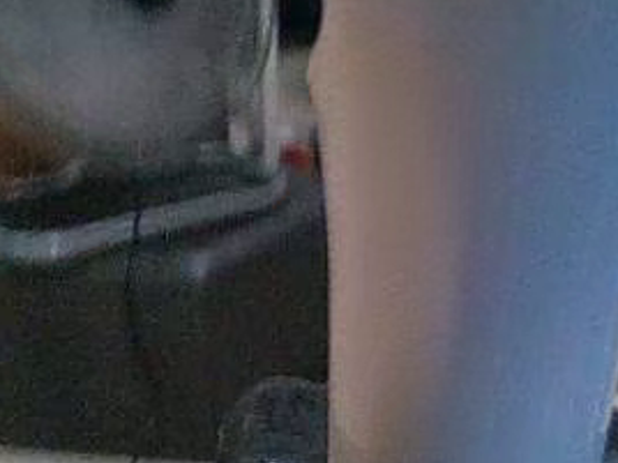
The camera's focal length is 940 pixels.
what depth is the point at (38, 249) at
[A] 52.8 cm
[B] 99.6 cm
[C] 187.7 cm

B

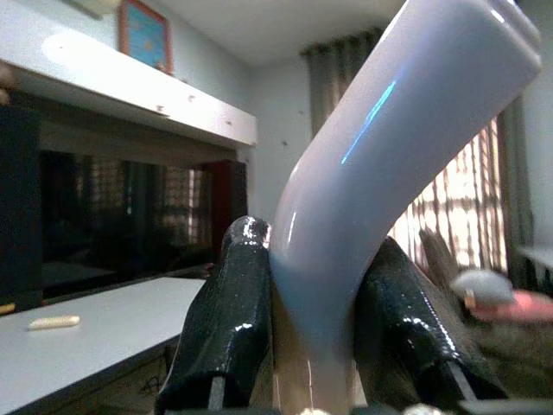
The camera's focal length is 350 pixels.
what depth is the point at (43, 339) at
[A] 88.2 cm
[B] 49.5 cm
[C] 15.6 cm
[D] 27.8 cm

A

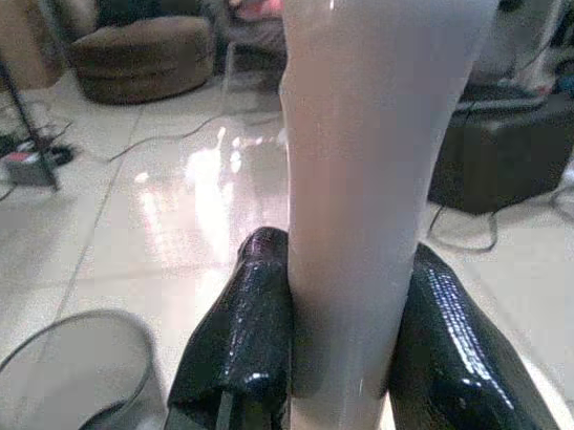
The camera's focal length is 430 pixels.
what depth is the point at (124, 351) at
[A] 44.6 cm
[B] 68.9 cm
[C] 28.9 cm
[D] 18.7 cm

B

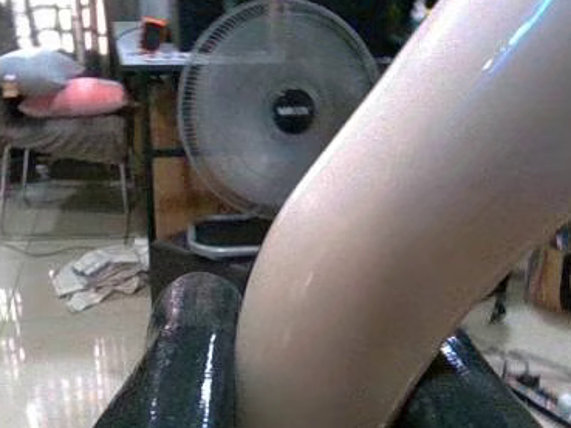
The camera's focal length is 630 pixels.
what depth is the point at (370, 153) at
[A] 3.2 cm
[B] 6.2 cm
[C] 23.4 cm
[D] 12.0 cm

B

